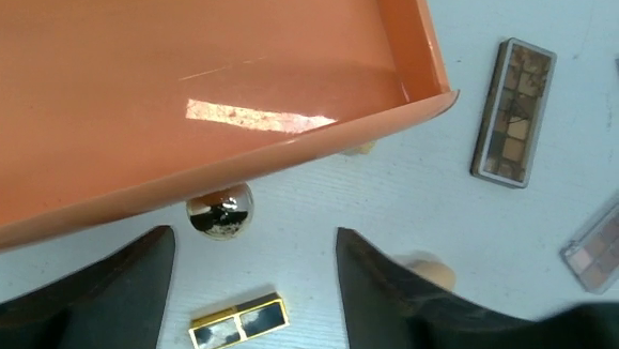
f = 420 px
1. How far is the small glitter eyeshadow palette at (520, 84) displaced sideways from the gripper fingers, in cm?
23.2 cm to the right, more or less.
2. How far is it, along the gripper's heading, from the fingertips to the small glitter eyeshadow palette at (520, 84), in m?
Roughly 0.234 m.
